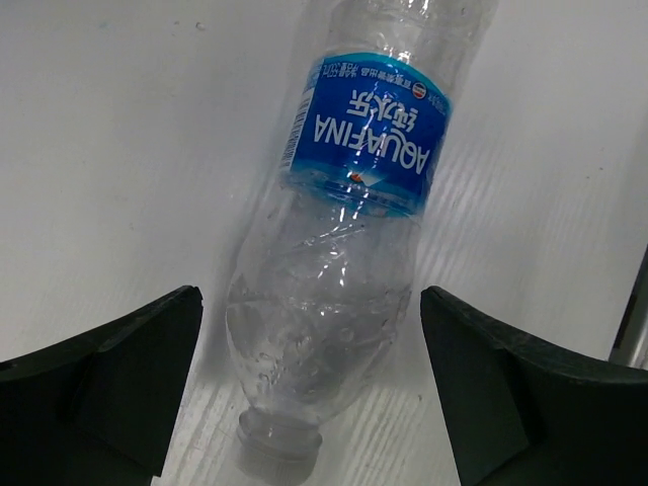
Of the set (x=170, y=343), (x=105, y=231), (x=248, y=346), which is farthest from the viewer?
(x=105, y=231)

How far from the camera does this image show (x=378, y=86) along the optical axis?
0.127 m

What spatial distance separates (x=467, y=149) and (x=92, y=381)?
0.172 meters

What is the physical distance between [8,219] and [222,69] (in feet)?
0.389

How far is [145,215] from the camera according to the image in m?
0.179

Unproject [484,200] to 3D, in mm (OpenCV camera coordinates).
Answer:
(74, -22, 185)

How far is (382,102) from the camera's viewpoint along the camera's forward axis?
0.127 m

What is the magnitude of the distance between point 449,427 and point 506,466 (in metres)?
0.040

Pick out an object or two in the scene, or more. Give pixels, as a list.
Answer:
- blue-labelled bottle (349, 203)

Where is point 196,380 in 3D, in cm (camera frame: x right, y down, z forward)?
(-5.8, 5.9, 17.6)

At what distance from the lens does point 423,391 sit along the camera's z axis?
18.0 centimetres

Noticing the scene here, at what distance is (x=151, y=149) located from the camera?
0.181m

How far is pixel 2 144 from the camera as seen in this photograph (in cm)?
17.9

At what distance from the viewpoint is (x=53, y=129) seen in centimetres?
18.0

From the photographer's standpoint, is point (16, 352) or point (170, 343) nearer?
point (170, 343)

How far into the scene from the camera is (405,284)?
0.574 ft

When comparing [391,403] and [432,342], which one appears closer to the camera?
[432,342]

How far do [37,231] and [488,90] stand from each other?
8.61 inches
